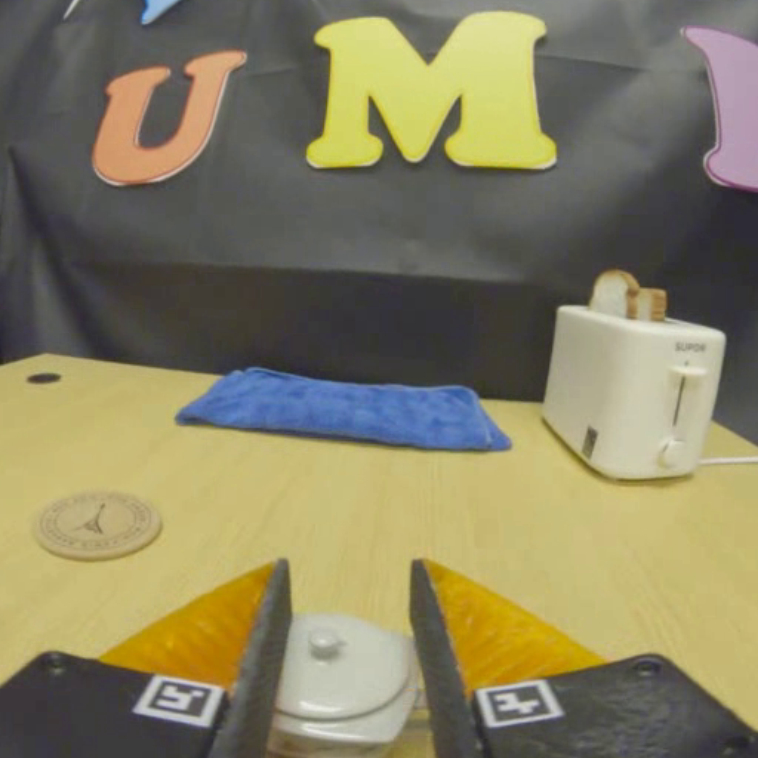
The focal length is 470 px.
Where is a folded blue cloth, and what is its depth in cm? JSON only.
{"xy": [344, 409], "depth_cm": 52.2}
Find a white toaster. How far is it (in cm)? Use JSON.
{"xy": [629, 390], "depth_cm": 37.0}
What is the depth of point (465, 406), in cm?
56.3
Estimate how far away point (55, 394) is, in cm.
54.7
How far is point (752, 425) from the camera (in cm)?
51.4
